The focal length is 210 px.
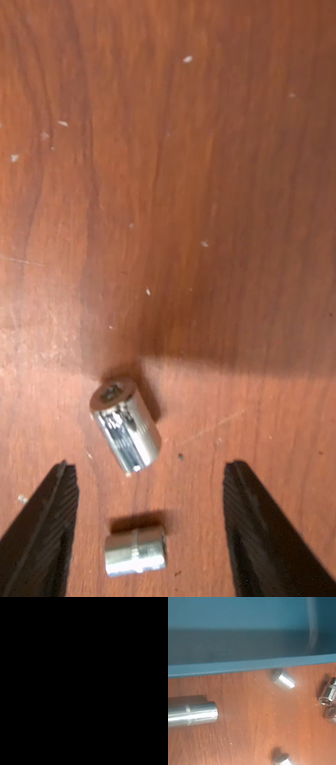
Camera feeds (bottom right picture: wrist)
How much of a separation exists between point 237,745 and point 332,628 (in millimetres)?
156

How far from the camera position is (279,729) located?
0.220 m

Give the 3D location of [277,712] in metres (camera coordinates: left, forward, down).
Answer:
(-0.027, 0.222, 0.033)

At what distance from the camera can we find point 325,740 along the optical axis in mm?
252

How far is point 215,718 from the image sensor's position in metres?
0.171

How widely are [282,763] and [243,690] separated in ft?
0.258

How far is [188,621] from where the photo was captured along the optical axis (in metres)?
0.186

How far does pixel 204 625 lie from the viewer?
193 millimetres

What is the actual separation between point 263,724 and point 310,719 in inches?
2.61

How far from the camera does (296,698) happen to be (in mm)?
238

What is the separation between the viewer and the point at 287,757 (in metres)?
0.205

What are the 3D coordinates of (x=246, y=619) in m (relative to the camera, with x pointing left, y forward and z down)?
(0.006, 0.216, -0.054)

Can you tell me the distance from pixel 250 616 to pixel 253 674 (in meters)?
0.053

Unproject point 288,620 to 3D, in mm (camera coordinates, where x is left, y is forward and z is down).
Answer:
(-38, 242, -58)

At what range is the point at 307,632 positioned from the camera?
0.254m

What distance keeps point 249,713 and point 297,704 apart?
0.063 meters

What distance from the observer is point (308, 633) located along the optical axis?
0.253 m
